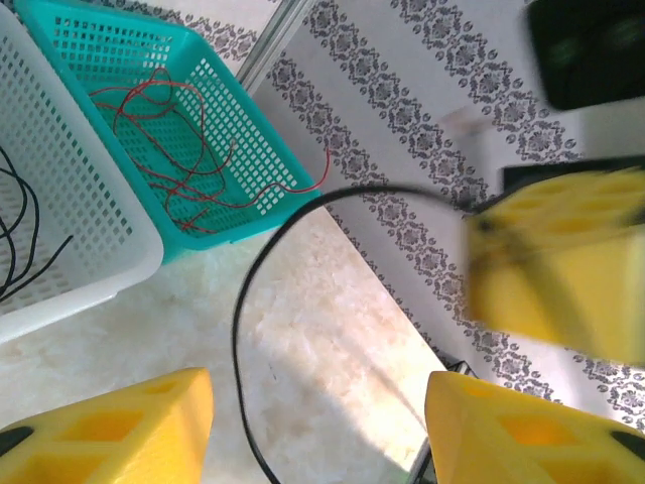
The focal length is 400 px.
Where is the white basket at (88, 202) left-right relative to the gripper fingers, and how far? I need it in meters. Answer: 0.222 meters left
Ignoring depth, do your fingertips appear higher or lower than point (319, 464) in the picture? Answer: higher
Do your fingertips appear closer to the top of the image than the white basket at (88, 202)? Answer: no
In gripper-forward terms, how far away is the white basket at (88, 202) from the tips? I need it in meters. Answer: 0.288 meters
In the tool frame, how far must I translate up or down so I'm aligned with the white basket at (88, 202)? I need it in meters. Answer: 0.057 meters down
